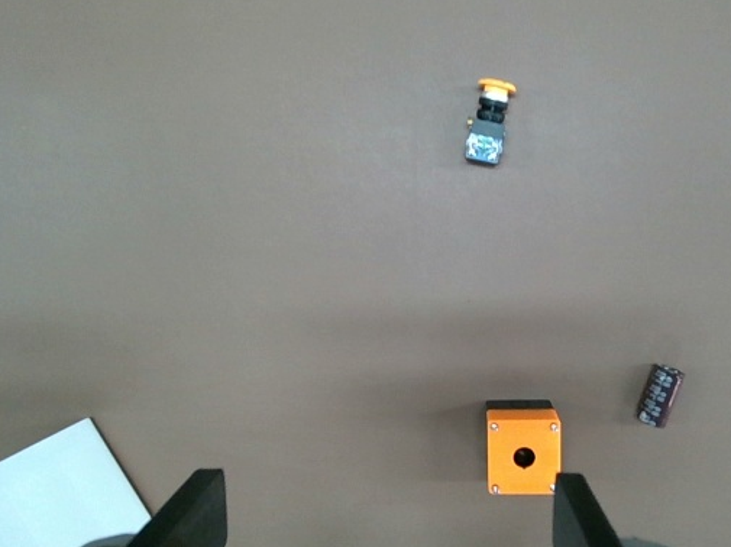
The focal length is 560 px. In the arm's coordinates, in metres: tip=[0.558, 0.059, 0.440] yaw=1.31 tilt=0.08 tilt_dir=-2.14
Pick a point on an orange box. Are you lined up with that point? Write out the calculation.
Orange box: pixel (523, 429)
Going straight down, the gripper lands at: (450, 300)
Offset right in the image ≈ 0.074 m
Offset up in the image ≈ -0.122 m
Image right, in the arm's axes = (cos(yaw), sin(yaw)) = (cos(1.31), sin(1.31)) = (0.258, 0.966)
Image up, in the arm's axes = (-sin(yaw), cos(yaw)) = (-0.966, 0.258)
Move = offset right × image right + offset up × image up = 0.074 × (0.258, 0.966) + (-0.122) × (-0.966, 0.258) = (0.137, 0.040) m
New position = tip + move = (0.558, 0.059) + (0.137, 0.040) = (0.695, 0.099) m
Distance to move = √(0.137² + 0.040²) = 0.143 m
Lined up (within 0.02 m)? 0.143 ≥ 0.02, so no
